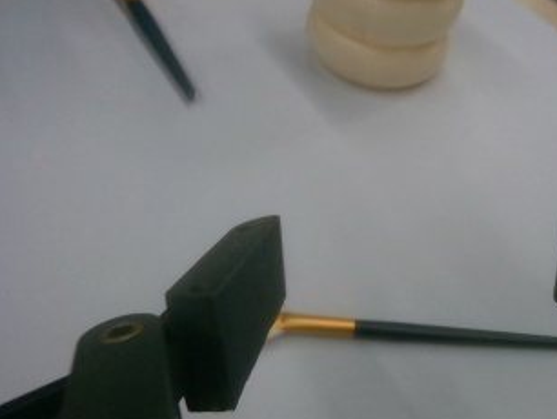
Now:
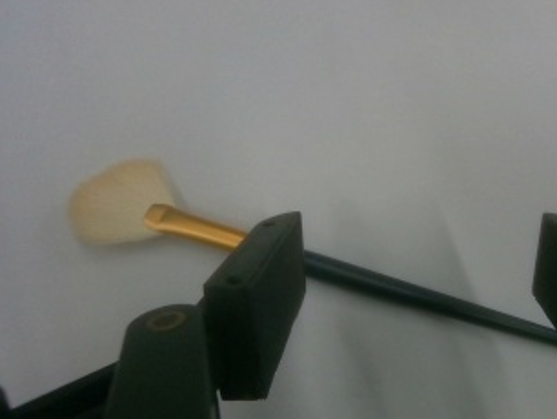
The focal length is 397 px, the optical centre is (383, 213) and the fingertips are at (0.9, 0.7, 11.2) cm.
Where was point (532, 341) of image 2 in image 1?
[541, 350]
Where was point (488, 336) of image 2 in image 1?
[501, 353]
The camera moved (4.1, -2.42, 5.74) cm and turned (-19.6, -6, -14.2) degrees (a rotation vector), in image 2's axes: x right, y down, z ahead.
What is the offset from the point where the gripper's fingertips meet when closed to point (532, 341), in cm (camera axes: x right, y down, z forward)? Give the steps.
Same point in image 1: (541, 350)
Lens distortion: small
With the camera's turn undone = (541, 350) rotated by (19.6, 6, 14.2) degrees = (556, 251)
Shift in y = 251 - 341 = -90 px
Pixels from centre = 251 - 213 = 38 px
Depth = (focal length * move down - pixels from centre * move ahead) / shift = (397 * (-2.42) - 38 * 5.74) / (-90) = (-960.74 - 218.12) / (-90) = -1178.86 / (-90) = 13.1 cm
Right of the camera = (x - centre x) * depth / focal length = (532 - 383) * 13.1 / 397 = 4.9 cm
Down from the camera = (y - centre y) * depth / focal length = (341 - 213) * 13.1 / 397 = 4.2 cm
From the fingertips = (right, down, depth) - fingertips = (4.9, 4.2, 13.1) - (0.9, 0.7, 11.2) = (4.0, 3.5, 1.9) cm
Between the fingers? no
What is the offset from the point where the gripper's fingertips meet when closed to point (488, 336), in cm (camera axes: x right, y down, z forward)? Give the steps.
Same point in image 1: (501, 353)
Lens distortion: small
With the camera's turn undone = (501, 353) rotated by (19.6, 6, 14.2) degrees = (517, 243)
Shift in y = 243 - 336 = -93 px
Pixels from centre = 243 - 213 = 30 px
Depth = (focal length * move down - pixels from centre * move ahead) / shift = (397 * (-2.42) - 30 * 5.74) / (-93) = (-960.74 - 172.2) / (-93) = -1132.94 / (-93) = 12.2 cm
Right of the camera = (x - centre x) * depth / focal length = (488 - 383) * 12.2 / 397 = 3.2 cm
Down from the camera = (y - centre y) * depth / focal length = (336 - 213) * 12.2 / 397 = 3.8 cm
From the fingertips = (right, down, depth) - fingertips = (3.2, 3.8, 12.2) - (0.9, 0.7, 11.2) = (2.3, 3.1, 1.0) cm
Between the fingers? no
